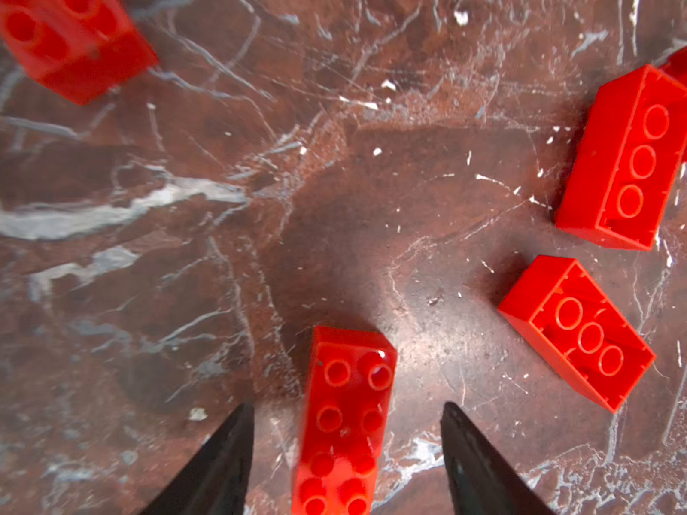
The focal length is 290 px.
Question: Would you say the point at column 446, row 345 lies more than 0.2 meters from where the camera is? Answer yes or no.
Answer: no

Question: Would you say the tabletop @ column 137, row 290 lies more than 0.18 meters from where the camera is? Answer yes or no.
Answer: no

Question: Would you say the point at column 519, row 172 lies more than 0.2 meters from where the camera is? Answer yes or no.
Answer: no

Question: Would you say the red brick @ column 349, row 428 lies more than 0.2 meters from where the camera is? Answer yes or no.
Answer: no

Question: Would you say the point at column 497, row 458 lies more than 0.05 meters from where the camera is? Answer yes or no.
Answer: yes

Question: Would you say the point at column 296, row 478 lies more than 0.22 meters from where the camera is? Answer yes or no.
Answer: no

